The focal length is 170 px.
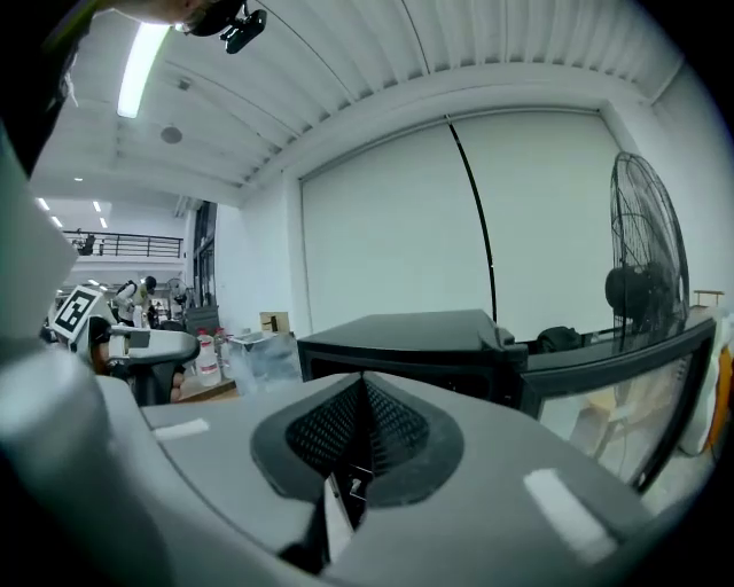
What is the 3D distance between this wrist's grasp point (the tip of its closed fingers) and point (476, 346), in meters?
0.204

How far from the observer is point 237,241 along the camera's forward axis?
2570 mm

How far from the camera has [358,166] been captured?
1.700 m

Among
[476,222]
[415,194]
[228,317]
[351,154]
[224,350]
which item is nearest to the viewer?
[476,222]

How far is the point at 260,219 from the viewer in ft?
7.252

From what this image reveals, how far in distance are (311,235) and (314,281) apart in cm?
57.0

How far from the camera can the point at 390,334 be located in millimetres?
363

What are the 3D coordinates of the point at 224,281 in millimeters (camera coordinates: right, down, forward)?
(-2772, -139, 2896)

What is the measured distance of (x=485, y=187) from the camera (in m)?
1.149

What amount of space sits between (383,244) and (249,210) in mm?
2360

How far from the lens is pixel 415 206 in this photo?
144.2cm

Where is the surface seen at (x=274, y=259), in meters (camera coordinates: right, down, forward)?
(-1.132, -0.366, 2.044)

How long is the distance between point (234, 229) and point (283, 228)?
1.597m

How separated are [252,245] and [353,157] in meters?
1.873

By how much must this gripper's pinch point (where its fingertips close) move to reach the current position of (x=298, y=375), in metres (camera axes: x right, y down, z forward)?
(-0.743, 0.950, 1.698)

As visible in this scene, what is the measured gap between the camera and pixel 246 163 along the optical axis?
1925mm

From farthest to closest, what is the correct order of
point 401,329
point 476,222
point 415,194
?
point 415,194
point 476,222
point 401,329

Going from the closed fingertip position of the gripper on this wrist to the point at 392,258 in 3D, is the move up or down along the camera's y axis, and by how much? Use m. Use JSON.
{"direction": "up", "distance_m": 0.329}

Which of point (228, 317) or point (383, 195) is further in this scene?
point (228, 317)

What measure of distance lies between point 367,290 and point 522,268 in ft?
4.464

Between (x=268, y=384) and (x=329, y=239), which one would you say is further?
(x=329, y=239)

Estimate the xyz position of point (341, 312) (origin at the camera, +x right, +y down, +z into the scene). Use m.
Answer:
(-0.246, 0.259, 1.851)

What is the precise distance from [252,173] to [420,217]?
8.715 feet

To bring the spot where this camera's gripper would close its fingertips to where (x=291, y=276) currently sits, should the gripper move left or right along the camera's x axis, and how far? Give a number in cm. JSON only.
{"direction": "left", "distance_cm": 82.6}

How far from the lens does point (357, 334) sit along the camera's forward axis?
0.393 m

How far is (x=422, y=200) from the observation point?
4.619 feet

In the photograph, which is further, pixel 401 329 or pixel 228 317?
pixel 228 317
